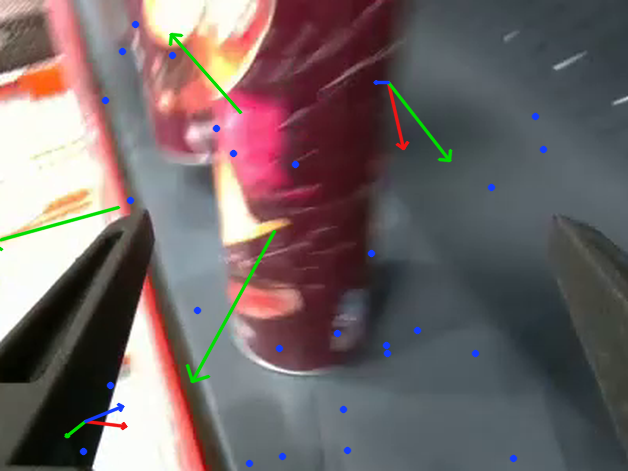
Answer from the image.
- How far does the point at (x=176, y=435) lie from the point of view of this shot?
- about 0.225 meters
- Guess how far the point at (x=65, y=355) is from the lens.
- about 0.080 meters
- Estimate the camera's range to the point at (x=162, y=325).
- about 0.254 meters
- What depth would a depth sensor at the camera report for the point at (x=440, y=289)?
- about 0.264 meters
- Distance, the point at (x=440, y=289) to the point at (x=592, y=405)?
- about 0.085 meters
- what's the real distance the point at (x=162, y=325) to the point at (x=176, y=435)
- about 0.055 meters
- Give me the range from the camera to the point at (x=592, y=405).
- about 0.219 meters
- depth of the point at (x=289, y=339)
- about 0.216 meters
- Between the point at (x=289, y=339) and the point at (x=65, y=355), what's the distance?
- about 0.141 meters
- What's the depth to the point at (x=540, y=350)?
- about 0.238 meters
